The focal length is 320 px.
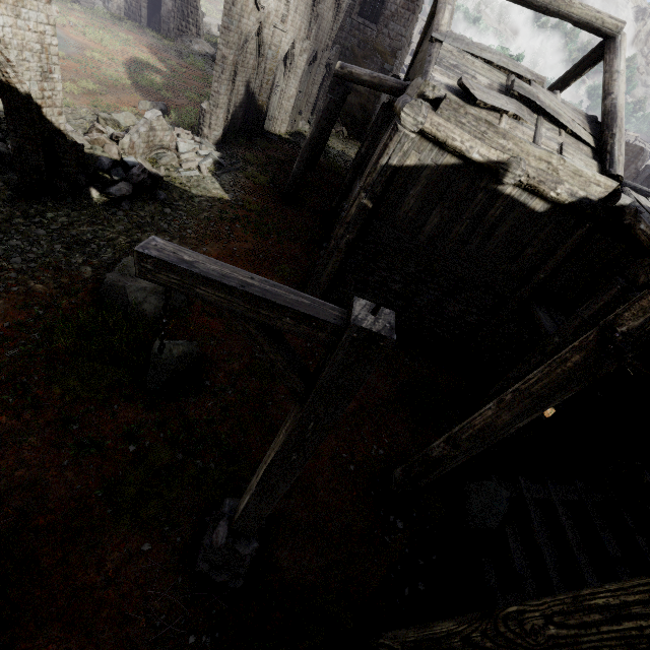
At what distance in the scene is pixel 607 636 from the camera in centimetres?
214

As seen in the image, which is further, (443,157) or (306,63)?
(306,63)

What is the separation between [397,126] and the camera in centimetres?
701

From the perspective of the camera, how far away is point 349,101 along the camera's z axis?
2541 centimetres

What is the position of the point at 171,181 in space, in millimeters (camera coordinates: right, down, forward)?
(-5101, -4764, 10773)

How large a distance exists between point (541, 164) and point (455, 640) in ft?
27.9

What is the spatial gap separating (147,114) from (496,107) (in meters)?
10.3

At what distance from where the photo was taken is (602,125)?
788 centimetres

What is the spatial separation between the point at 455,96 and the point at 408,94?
130 cm

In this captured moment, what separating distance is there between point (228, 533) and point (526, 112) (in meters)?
9.94

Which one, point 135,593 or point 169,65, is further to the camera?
point 169,65

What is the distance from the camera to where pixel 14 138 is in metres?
7.25

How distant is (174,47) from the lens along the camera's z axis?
84.5 ft

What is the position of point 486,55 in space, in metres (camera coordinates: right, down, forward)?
(3.79, -6.30, 7.60)

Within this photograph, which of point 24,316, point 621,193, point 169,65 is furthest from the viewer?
point 169,65

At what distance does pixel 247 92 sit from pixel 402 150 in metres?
11.9

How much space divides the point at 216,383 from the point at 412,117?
6.95 meters

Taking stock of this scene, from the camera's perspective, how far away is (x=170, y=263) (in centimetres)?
178

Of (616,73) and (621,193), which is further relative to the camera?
(616,73)

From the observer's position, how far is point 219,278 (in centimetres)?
183

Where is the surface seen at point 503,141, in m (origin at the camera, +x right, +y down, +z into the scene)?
(3.86, -3.97, 7.03)

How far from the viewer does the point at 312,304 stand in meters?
1.98

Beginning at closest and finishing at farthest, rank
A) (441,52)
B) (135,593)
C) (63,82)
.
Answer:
(135,593) → (441,52) → (63,82)
